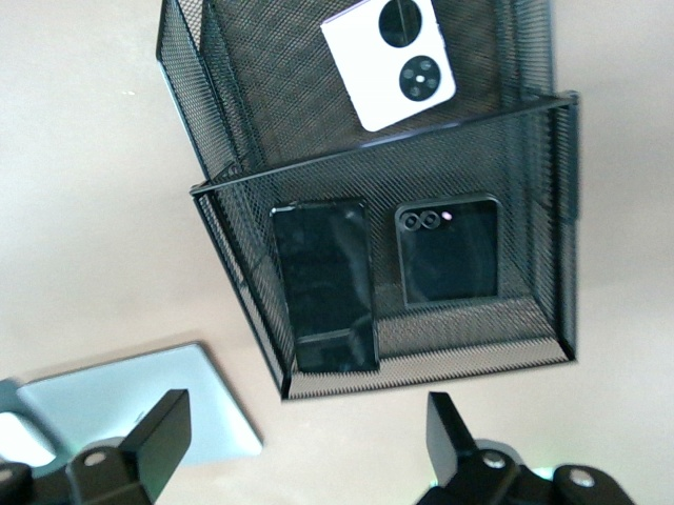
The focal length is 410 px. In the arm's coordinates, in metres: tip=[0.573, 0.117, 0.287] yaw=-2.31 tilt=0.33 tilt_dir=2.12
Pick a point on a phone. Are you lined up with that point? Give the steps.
Phone: pixel (321, 236)
Where the gripper would land: (341, 246)
Gap right in the picture ≈ -0.015 m
Gap up in the picture ≈ 0.008 m
Picture right, in the arm's axes = (cos(yaw), sin(yaw)) = (cos(-2.31), sin(-2.31)) = (-0.674, -0.739)
Picture up, in the arm's axes = (-sin(yaw), cos(yaw)) = (0.739, -0.674)
Move = gap right · picture right + gap up · picture up = -0.015 · (-0.674, -0.739) + 0.008 · (0.739, -0.674) = (0.016, 0.006) m
Goal = tip + move = (0.573, 0.117) + (0.016, 0.006) = (0.589, 0.123) m
Distance to move = √(0.016² + 0.006²) = 0.017 m
Lined up (within 0.02 m)? 0.017 < 0.02, so yes
